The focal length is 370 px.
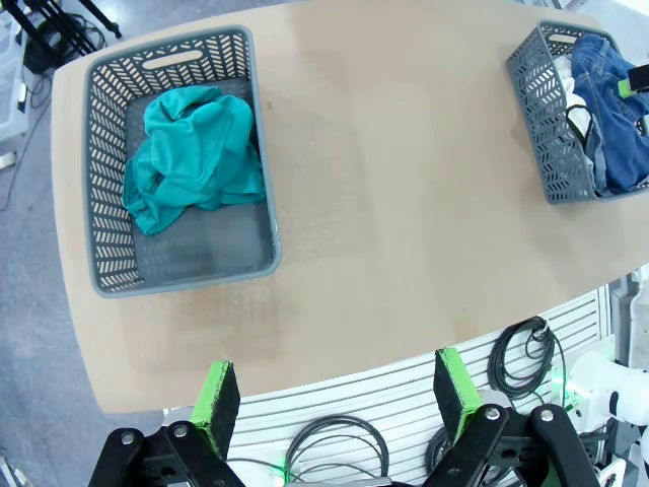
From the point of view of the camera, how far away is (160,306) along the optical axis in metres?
0.482

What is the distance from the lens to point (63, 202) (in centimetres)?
47.0

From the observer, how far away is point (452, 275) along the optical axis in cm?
52.4

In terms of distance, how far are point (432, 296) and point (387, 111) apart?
0.935ft

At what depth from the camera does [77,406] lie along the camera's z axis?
124.5 cm

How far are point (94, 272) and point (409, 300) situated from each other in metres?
0.417

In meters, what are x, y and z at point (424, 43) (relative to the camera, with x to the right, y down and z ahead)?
(0.169, -0.339, 0.533)

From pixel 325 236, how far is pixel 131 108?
35.6 centimetres

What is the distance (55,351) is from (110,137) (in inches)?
52.92

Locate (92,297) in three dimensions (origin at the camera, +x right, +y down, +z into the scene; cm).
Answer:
(-34.6, 7.9, 47.1)

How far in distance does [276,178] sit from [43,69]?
165.2 centimetres

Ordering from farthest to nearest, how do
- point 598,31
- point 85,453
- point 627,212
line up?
1. point 85,453
2. point 627,212
3. point 598,31

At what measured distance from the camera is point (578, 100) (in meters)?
0.408

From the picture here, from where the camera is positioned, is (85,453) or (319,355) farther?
(85,453)

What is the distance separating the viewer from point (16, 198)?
4.061 feet

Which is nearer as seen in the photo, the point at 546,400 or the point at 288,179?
the point at 288,179

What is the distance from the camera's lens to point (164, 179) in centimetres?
41.0

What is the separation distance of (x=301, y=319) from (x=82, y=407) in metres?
1.407

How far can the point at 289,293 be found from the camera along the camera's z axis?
0.501m

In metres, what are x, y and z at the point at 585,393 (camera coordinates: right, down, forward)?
(0.577, 0.325, 0.610)

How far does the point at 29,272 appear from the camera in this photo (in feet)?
4.066

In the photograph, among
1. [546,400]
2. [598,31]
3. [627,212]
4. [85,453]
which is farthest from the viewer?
[85,453]
